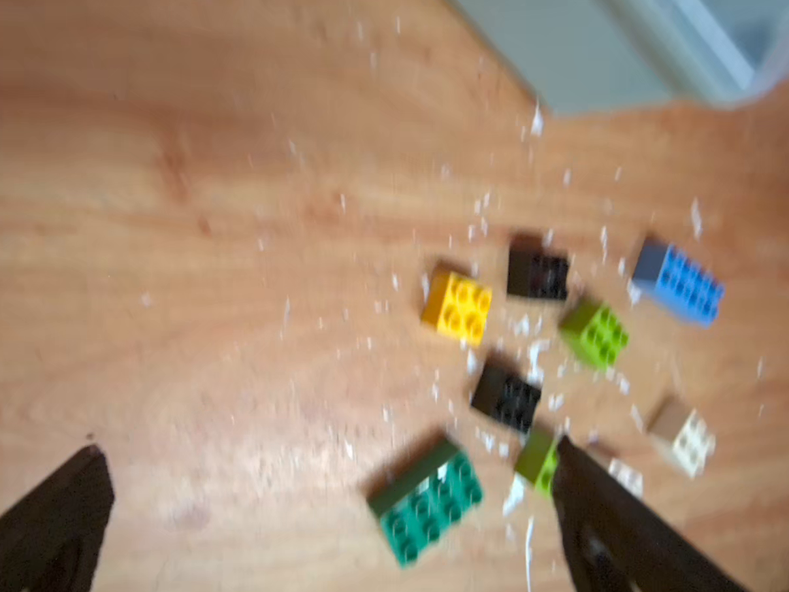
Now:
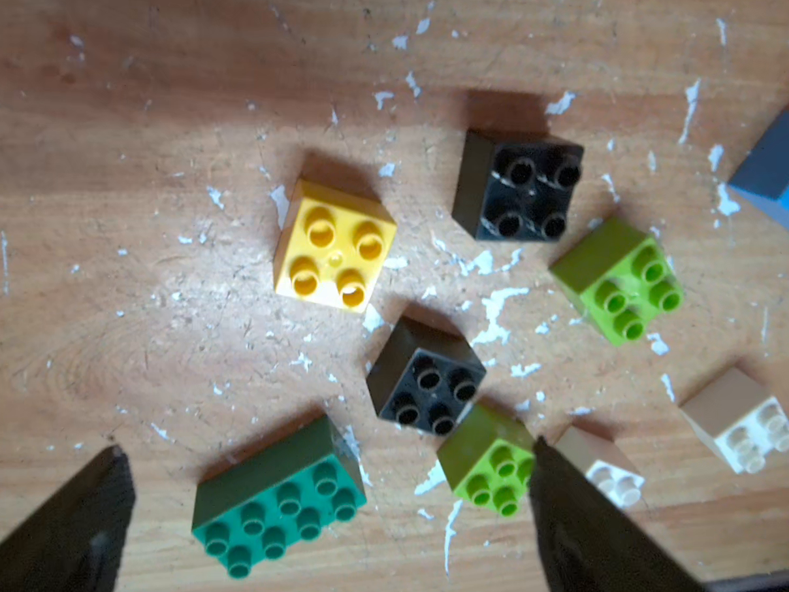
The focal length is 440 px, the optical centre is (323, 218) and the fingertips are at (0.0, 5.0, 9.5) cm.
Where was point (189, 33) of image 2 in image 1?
[390, 200]
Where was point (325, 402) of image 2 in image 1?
[446, 425]
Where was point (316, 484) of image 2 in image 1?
[457, 473]
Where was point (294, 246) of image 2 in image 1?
[447, 300]
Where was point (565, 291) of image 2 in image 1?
[569, 341]
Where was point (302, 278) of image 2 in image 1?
[453, 318]
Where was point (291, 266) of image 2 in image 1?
[446, 312]
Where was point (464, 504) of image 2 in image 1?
[535, 518]
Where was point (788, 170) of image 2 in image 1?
[656, 268]
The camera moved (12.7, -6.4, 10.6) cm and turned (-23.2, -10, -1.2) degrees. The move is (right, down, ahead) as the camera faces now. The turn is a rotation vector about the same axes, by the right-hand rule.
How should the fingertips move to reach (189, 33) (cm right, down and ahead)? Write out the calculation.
Same point in image 1: (390, 200)
Lens distortion: small
Without the rotation = (390, 200) rotated by (23.2, 10, 1.2) degrees = (487, 4)
Shift in x = 487 − 189 = 298 px
Pixels from centre = 487 − 323 = 164 px
Depth = (focal length × move right − pixels from centre × move ahead) / shift = (440 × 12.7 − 164 × 10.6) / 298 = (5588 − 1738.4) / 298 = 3849.6 / 298 = 12.9 cm
Right of the camera ≈ -4.0 cm
Down from the camera ≈ -5.1 cm
Offset = (right, down, depth) − fingertips = (-4.0, -5.1, 12.9) − (0.0, 5.0, 9.5) = (-4.0, -10.1, 3.4) cm
Between the fingers? no
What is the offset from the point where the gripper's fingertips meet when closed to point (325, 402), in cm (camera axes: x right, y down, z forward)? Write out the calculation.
Same point in image 1: (446, 425)
Lens distortion: small
Without the rotation = (446, 425) rotated by (23.2, 10, 1.2) degrees = (515, 242)
Shift in x = 515 − 325 = 190 px
Pixels from centre = 515 − 323 = 192 px
Depth = (focal length × move right − pixels from centre × move ahead) / shift = (440 × 12.7 − 192 × 10.6) / 190 = (5588 − 2035.2) / 190 = 3552.8 / 190 = 18.7 cm
Right of the camera ≈ 0.1 cm
Down from the camera ≈ 7.3 cm
Offset = (right, down, depth) − fingertips = (0.1, 7.3, 18.7) − (0.0, 5.0, 9.5) = (0.1, 2.3, 9.2) cm
Between the fingers? no
